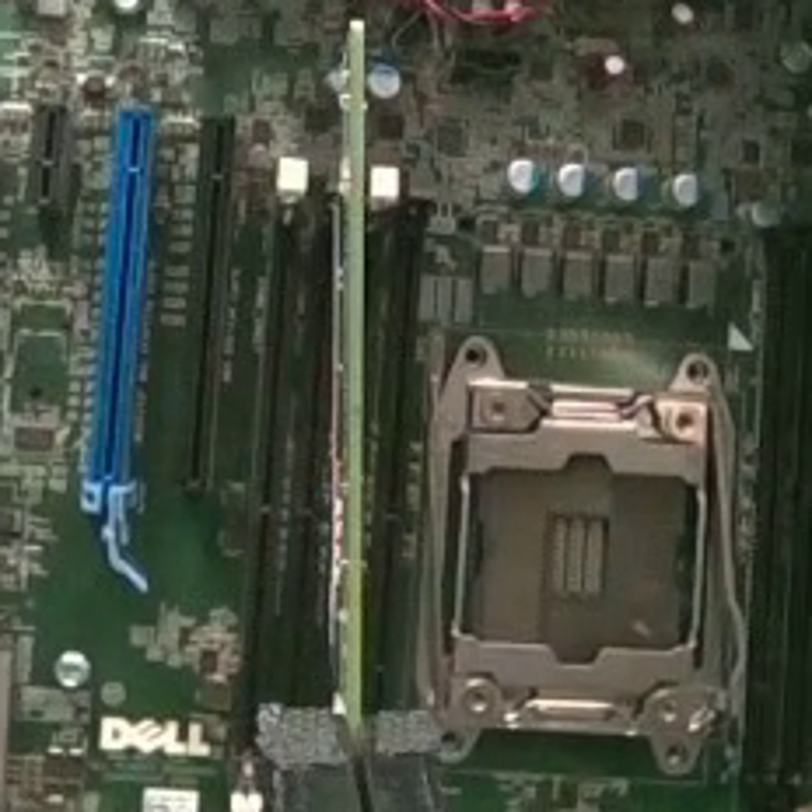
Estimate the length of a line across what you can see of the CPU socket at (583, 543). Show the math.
Actual size ~ 8.3 cm
Edge pixels: (571, 733), (593, 391)
Size in the image = sqrt((593 - 571)**2 + (733 - 391)**2) = 343 px
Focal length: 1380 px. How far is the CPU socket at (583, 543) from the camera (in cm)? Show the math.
Depth = focal length * actual size / size in the image = 1380 * 8.3 / 343 = 33.4 cm
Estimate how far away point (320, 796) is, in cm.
13.3
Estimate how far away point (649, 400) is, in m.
0.343
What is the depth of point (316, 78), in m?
0.348
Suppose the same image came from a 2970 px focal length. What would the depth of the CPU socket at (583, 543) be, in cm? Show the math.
Depth = focal length * actual size / size in the image = 2970 * 8.3 / 343 = 71.9 cm
